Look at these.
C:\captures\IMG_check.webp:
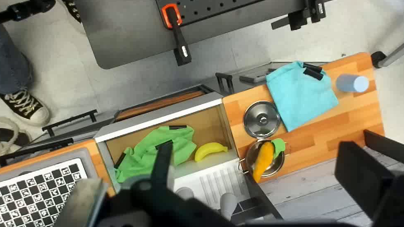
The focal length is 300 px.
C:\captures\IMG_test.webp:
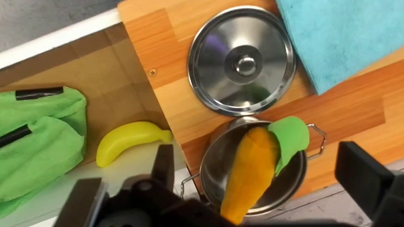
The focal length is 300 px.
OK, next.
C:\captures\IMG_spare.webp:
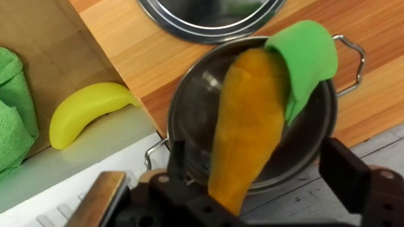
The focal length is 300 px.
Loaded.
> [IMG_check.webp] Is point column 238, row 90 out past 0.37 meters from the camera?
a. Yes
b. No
a. Yes
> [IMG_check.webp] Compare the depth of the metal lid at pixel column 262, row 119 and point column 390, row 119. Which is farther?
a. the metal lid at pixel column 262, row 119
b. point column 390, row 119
b. point column 390, row 119
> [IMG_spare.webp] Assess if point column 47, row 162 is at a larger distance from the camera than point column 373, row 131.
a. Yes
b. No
a. Yes
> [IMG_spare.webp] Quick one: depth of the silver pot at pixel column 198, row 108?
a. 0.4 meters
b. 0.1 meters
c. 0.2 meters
c. 0.2 meters
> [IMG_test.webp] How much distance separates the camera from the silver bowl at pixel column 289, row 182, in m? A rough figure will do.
0.3 meters
